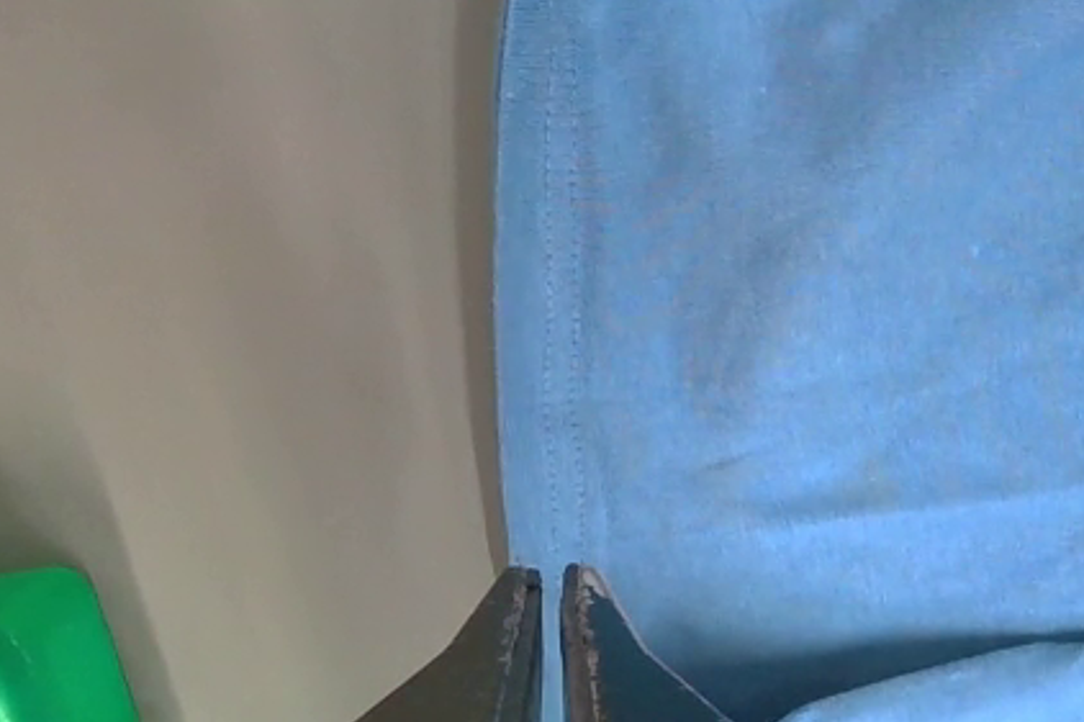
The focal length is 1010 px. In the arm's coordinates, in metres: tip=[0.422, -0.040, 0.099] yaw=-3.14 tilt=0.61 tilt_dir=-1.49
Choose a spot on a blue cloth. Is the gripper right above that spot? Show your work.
Blue cloth: at (926, 240)
Spot straight below the gripper: (571, 458)
Gap right in the image: about 0.073 m
Gap up in the image: about 0.048 m
Image right, in the arm's axes = (cos(yaw), sin(yaw)) = (cos(-3.14), sin(-3.14)) = (-1.000, -0.002)
Image up, in the arm's axes = (-sin(yaw), cos(yaw)) = (0.002, -1.000)
Move = gap right * image right + gap up * image up = 0.073 * (-1.000, -0.002) + 0.048 * (0.002, -1.000) = (-0.073, -0.048) m
Goal = tip + move = (0.422, -0.040) + (-0.073, -0.048) = (0.349, -0.088) m
Distance to move = sqrt((-0.073)^2 + (-0.048)^2) = 0.087 m
Lined up (within 0.02 m)? 0.087 >= 0.02, so no
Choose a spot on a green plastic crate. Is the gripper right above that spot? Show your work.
Green plastic crate: at (1, 659)
Spot straight below the gripper: (571, 458)
Gap right in the image: about -0.103 m
Gap up in the image: about -0.025 m
Image right, in the arm's axes = (cos(yaw), sin(yaw)) = (cos(-3.14), sin(-3.14)) = (-1.000, -0.002)
Image up, in the arm's axes = (-sin(yaw), cos(yaw)) = (0.002, -1.000)
Move = gap right * image right + gap up * image up = -0.103 * (-1.000, -0.002) + (-0.025) * (0.002, -1.000) = (0.103, 0.025) m
Goal = tip + move = (0.422, -0.040) + (0.103, 0.025) = (0.525, -0.015) m
Distance to move = sqrt(0.103^2 + 0.025^2) = 0.106 m
Lined up (within 0.02 m)? 0.106 >= 0.02, so no
